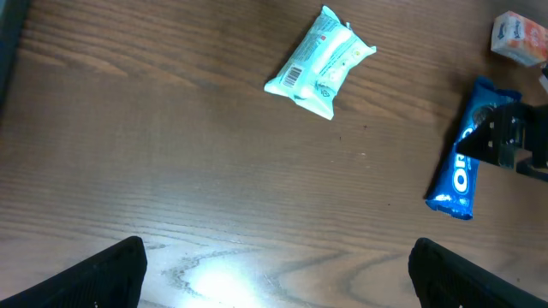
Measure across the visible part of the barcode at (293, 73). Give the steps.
Physical size ~ 2.4 cm
Endpoints: (287, 86), (297, 66)
Size in the image = sqrt((297 - 287)**2 + (86 - 66)**2) = 22 px
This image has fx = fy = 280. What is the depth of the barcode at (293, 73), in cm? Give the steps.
Depth = focal length * physical size / size in the image = 280 * 2.4 / 22 = 30.5 cm
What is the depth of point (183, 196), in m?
0.315
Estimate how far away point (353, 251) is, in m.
0.358
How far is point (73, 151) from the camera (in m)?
0.292
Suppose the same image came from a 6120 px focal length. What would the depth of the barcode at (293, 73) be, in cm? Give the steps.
Depth = focal length * physical size / size in the image = 6120 * 2.4 / 22 = 667.6 cm
